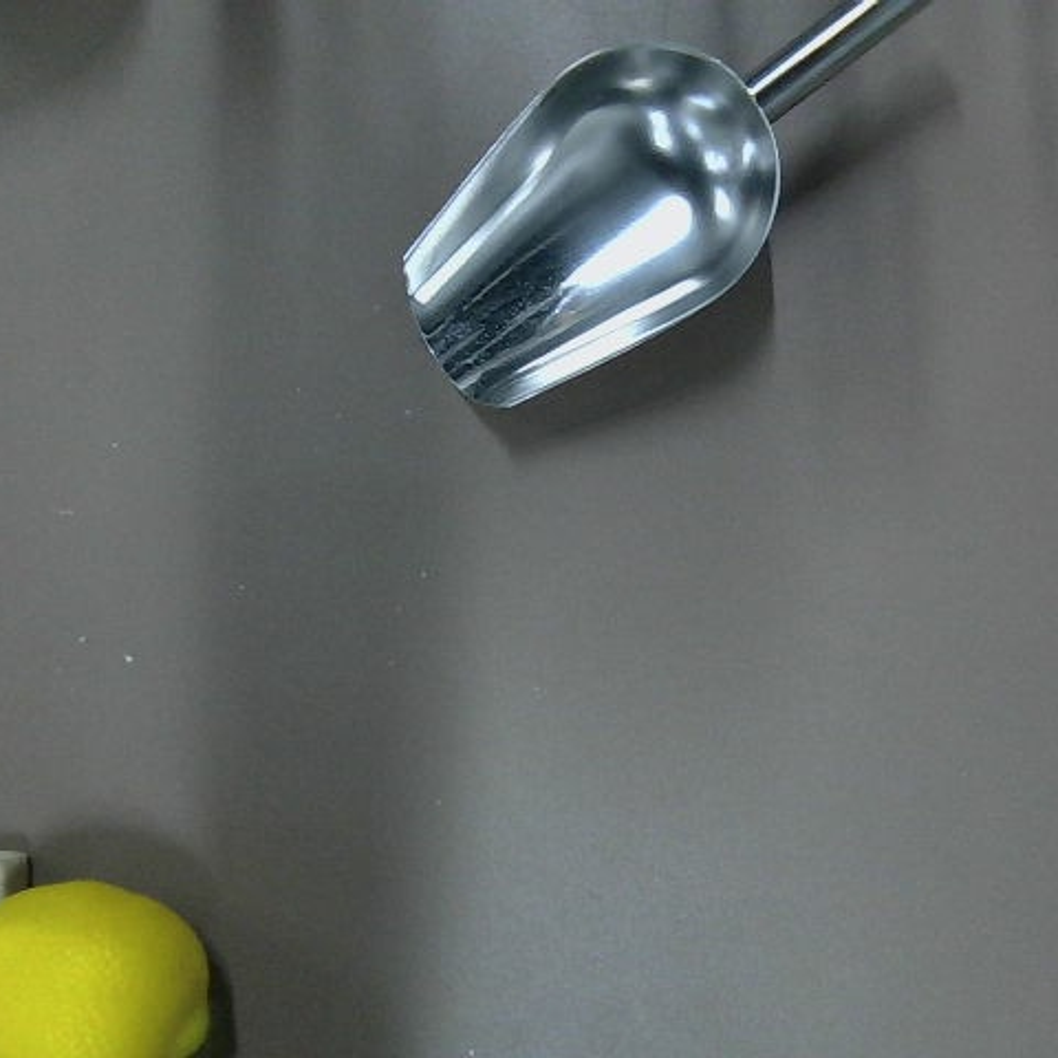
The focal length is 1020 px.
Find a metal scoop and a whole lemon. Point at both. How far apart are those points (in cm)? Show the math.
Metal scoop: pixel (594, 223), depth: about 36.2 cm
Whole lemon: pixel (69, 973), depth: about 33.5 cm
Gap across the image: about 30.8 cm
Depth gap = 36.2 - 33.5 = 2.7 cm
Distance = sqrt(gap across the image^2 + depth gap^2) = sqrt(30.8^2 + 2.7^2) = 30.9 cm
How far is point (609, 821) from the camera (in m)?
0.386
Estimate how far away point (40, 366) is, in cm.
39.6
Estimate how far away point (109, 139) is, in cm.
39.8
